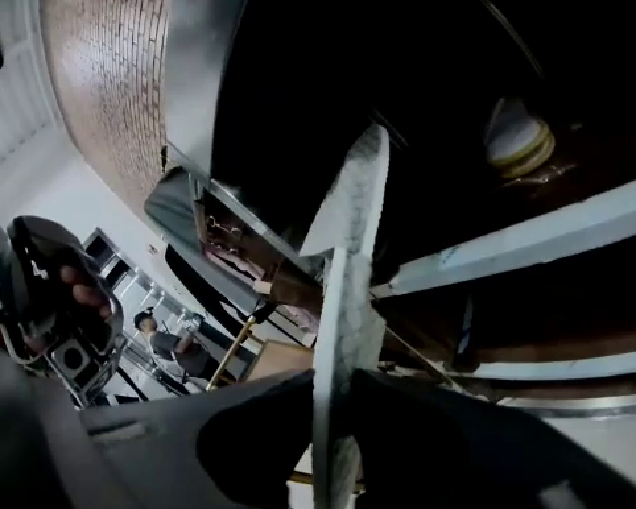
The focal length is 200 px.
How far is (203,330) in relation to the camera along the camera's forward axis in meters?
2.598

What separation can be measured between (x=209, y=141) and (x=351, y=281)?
172mm

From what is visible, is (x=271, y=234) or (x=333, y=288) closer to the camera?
(x=333, y=288)

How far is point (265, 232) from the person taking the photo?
0.228 meters

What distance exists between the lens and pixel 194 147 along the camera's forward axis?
0.172 metres

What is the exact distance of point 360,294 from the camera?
0.312 feet

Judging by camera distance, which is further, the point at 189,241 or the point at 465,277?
the point at 189,241

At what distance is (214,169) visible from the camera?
19.2cm

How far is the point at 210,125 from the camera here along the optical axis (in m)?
0.141

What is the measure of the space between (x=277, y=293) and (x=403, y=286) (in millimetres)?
187

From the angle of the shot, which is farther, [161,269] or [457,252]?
[161,269]

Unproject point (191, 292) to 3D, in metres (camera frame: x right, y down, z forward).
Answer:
(-0.643, 0.180, 0.927)

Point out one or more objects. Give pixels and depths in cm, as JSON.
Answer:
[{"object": "slipper", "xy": [343, 290], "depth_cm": 9.4}]

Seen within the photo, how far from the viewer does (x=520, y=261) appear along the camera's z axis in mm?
113

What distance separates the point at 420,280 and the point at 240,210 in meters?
0.211

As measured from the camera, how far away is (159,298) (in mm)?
2514

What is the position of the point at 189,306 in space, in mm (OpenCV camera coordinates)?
(-1839, 705, 2553)
